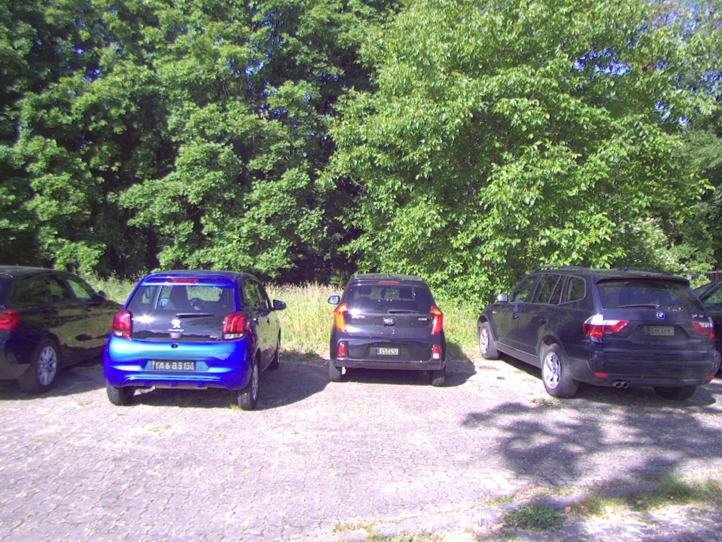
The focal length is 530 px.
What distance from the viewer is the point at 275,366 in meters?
7.88

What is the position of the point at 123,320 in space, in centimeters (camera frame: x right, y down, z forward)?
(-251, 50, 541)

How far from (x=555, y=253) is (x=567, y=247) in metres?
0.43

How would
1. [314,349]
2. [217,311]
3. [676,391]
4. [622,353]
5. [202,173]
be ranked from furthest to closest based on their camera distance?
[202,173]
[314,349]
[676,391]
[622,353]
[217,311]

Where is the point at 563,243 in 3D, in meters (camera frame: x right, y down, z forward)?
(5.35, -0.70, 14.33)

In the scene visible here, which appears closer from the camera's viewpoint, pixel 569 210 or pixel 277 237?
pixel 569 210

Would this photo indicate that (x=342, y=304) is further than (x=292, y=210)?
No

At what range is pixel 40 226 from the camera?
691 inches

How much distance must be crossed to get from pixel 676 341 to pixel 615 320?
0.74 meters

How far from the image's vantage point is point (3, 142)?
56.6 feet

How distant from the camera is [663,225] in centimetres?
2772

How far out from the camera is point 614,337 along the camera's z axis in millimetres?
6381

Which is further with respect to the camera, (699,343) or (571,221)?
(571,221)

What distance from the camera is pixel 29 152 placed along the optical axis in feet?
69.9

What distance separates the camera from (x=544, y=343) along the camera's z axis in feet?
23.7

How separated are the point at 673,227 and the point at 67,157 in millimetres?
28249

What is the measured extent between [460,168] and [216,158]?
8086 millimetres

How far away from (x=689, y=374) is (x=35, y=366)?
24.8 feet

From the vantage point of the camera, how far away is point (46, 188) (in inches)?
688

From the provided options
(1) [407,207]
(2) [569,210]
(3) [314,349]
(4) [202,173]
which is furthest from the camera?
(4) [202,173]

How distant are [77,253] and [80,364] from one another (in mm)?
12123

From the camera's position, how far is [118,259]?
2328 centimetres

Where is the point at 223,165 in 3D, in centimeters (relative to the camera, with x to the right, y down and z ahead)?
(-475, -348, 1790)
